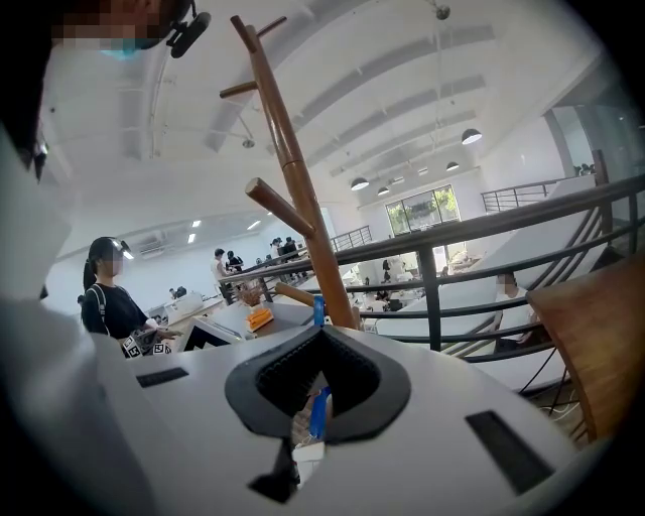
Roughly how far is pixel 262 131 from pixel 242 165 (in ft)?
3.065

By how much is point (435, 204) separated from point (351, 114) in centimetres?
487.1

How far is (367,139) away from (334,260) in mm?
5021

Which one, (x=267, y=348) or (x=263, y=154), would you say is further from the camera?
(x=263, y=154)

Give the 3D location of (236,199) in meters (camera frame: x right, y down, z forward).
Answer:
(-1.864, -1.142, 2.909)

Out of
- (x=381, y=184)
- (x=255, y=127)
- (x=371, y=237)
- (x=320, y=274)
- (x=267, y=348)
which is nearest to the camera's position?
(x=267, y=348)

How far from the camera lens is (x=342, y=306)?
0.622 feet

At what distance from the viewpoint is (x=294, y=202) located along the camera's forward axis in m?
0.179

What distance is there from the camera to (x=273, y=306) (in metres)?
1.024

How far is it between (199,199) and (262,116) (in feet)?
6.439

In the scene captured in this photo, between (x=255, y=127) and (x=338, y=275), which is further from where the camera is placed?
(x=255, y=127)

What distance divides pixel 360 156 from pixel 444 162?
3300 millimetres

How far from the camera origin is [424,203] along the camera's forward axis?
5.515 m

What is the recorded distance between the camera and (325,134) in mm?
3330

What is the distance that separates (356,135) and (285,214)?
15.215 feet

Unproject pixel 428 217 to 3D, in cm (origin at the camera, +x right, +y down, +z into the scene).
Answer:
(447.9, -148.1, 558.9)

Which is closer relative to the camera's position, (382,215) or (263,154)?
(263,154)

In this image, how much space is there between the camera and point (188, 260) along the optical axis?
3.756 meters

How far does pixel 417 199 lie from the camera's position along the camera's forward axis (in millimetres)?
5612

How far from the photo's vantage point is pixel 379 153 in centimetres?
425.8

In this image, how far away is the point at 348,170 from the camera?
205.80 inches

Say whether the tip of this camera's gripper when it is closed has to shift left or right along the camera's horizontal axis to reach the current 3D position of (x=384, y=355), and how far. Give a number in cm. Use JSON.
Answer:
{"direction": "right", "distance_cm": 3.8}

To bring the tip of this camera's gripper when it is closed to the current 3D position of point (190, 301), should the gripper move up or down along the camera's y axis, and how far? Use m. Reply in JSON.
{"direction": "down", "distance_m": 0.630}

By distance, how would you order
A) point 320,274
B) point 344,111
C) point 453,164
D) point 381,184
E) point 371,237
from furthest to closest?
point 371,237
point 381,184
point 453,164
point 344,111
point 320,274

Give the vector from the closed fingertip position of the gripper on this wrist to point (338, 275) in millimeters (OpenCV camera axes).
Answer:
(26, -23, 82)

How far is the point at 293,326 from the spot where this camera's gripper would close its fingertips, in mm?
696

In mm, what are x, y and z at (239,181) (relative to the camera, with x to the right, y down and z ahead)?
(-1866, -1567, 2960)
